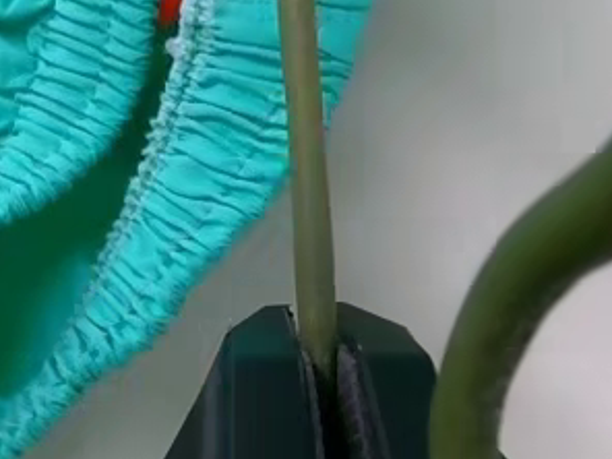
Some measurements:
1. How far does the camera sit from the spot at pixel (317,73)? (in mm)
around 81 mm
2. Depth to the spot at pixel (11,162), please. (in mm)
around 113 mm
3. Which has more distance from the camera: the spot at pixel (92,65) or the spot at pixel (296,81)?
the spot at pixel (92,65)
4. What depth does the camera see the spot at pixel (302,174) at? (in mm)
around 83 mm
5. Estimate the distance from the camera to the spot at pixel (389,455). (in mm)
around 65 mm
